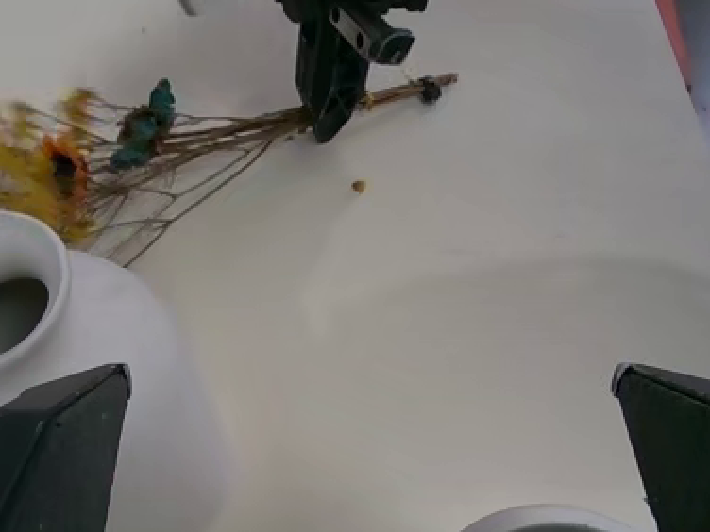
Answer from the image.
Camera distance of point 650,176, in inches? A rough figure will do.
14 inches
Give the depth of point 448,432 relative to the camera. I need it in inches. A rough figure will do.
11 inches
What's the distance between point 650,176 and point 448,432, in inches? A rough figure will do.
6 inches
Which has more distance from the camera: point 99,385 or point 595,323?
point 595,323
Does point 357,402 fall at a range of less than 9 inches from the camera?
no
